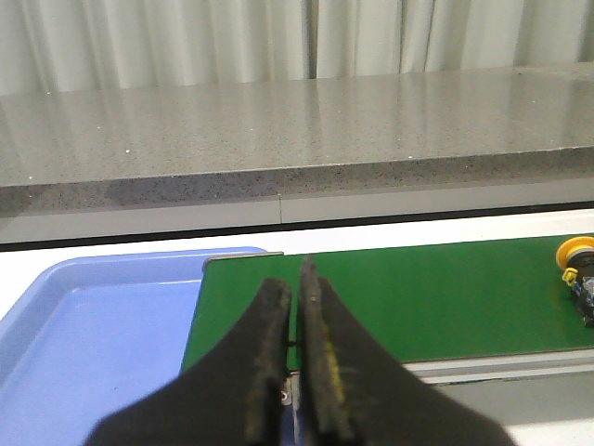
* **camera proximity the spot at pixel <539, 34> vs the spot at pixel <358, 230>:** The spot at pixel <358, 230>
* **camera distance the spot at pixel <61, 63> minus the spot at pixel <76, 408>:** 76 centimeters
* **camera range to the spot at pixel <270, 163>:** 61 centimeters
* **camera range to the spot at pixel <313, 138>:** 70 centimeters
* **the spot at pixel <69, 42> depth value:** 112 centimeters
